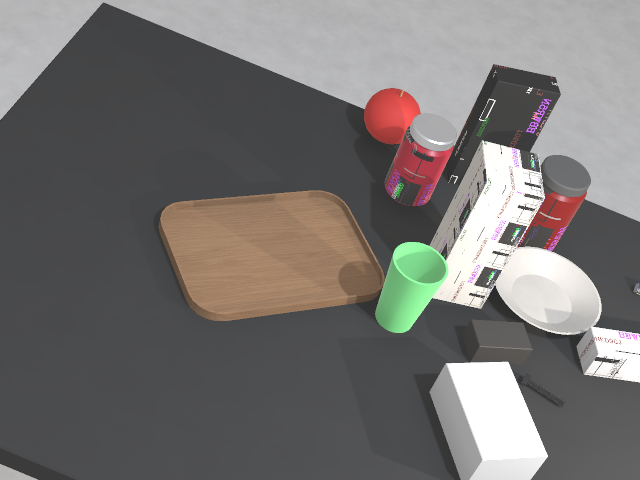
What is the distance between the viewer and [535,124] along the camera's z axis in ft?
4.73

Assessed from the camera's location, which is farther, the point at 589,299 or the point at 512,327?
the point at 589,299

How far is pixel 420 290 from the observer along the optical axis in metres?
1.23

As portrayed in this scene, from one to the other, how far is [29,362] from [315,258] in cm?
37.1

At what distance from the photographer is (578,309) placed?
4.567ft

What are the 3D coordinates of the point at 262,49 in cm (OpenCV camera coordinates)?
(-15.1, -50.2, 293.1)

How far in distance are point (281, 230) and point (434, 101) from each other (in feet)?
5.60

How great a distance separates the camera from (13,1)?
109.55 inches

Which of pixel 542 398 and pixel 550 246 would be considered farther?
pixel 550 246

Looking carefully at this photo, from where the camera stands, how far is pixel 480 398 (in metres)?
1.18

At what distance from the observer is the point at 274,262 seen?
4.301 feet

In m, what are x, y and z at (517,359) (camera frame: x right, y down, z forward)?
(0.231, 0.139, 1.299)

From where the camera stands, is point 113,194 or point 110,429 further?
point 113,194

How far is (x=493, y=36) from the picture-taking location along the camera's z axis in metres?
3.29

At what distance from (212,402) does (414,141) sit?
44.0 centimetres

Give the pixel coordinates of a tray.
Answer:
[269, 254]

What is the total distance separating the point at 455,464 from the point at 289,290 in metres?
0.28

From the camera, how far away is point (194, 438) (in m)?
1.11
